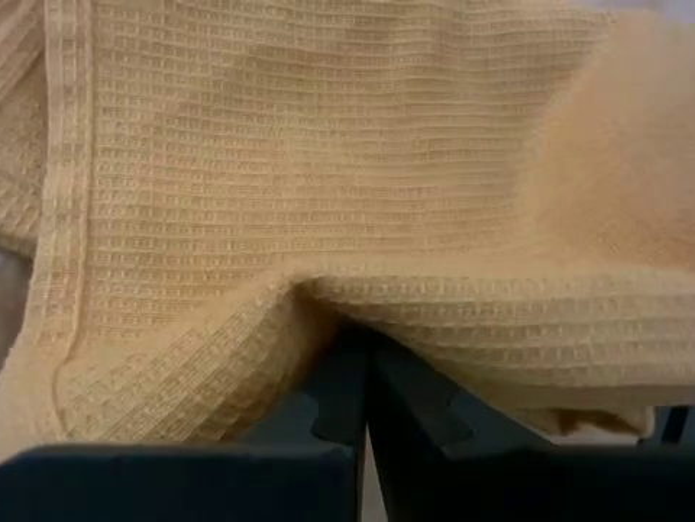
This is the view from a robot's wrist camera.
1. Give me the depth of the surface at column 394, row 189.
Around 14.8 cm.
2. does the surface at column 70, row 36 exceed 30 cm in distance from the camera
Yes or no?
No
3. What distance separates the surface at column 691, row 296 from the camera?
Looks like 11.3 cm.
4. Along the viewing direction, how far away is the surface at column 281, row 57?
Approximately 15.2 cm.
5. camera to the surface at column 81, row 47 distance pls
About 13.4 cm from the camera.
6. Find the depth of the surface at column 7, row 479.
Roughly 3.3 cm from the viewpoint.
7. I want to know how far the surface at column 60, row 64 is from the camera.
13.3 cm.
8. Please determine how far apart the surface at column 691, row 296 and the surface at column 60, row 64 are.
Straight line: 17.9 cm.
